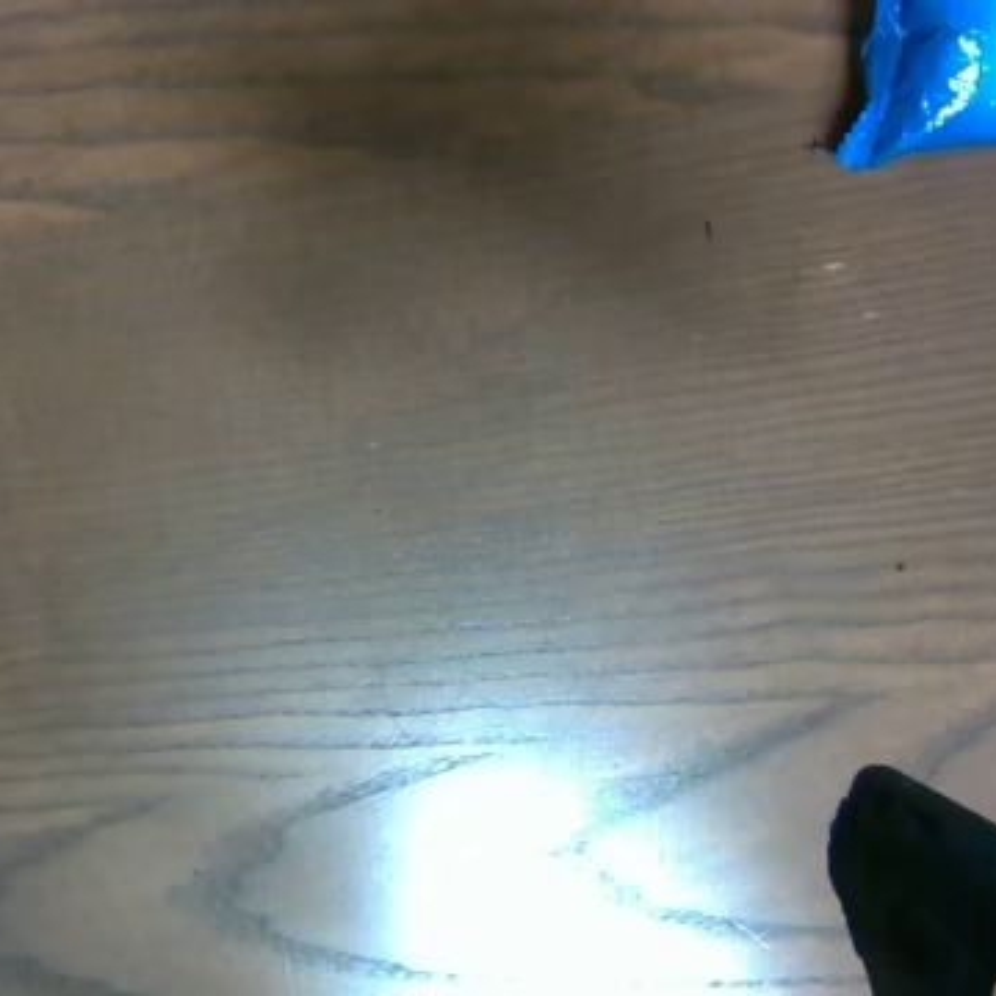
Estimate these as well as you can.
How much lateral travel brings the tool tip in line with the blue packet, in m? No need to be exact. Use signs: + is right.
0.16
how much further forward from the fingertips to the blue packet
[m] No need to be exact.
0.19
